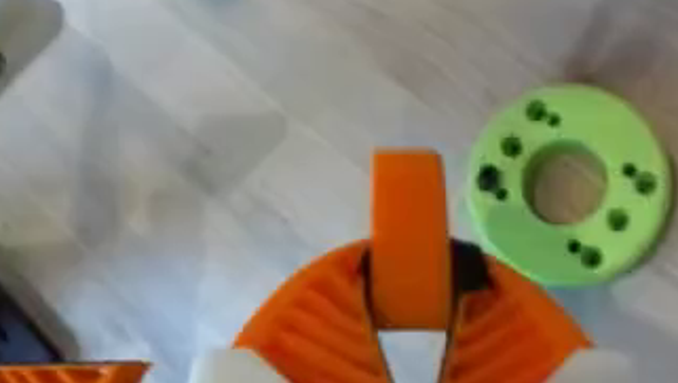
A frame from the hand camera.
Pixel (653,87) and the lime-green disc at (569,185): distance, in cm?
Roughly 6.1 centimeters.

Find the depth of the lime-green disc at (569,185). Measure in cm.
Close to 36.6 centimeters.

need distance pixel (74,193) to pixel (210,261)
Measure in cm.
I'd say 10.8 centimeters.

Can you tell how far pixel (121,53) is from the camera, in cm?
Pixel (121,53) sits about 49.8 centimeters away.

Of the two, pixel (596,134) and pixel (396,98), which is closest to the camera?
Pretty sure it's pixel (596,134).

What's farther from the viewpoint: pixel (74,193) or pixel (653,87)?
I'd go with pixel (74,193).

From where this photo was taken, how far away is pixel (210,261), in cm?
Somewhere near 43.9 centimeters.

